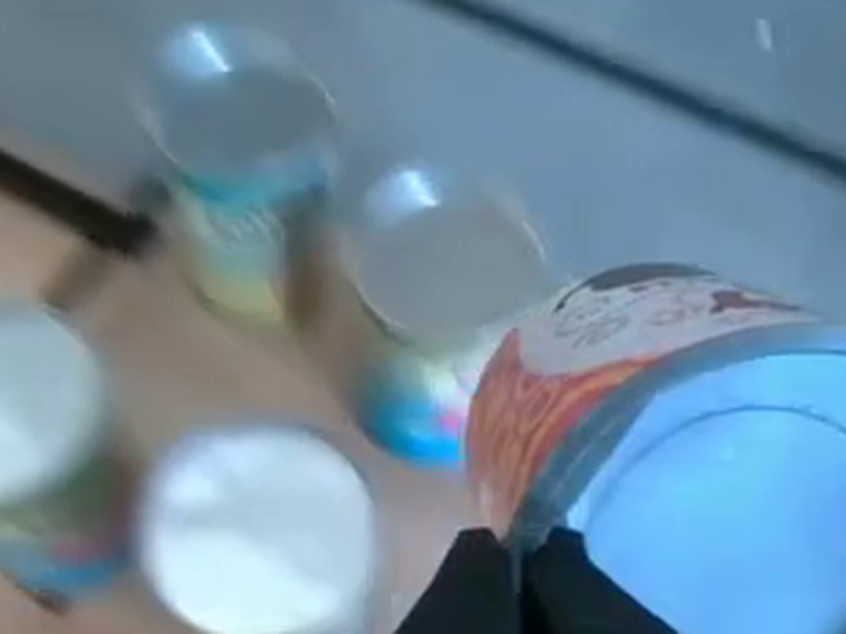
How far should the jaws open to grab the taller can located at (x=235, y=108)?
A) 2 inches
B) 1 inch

A

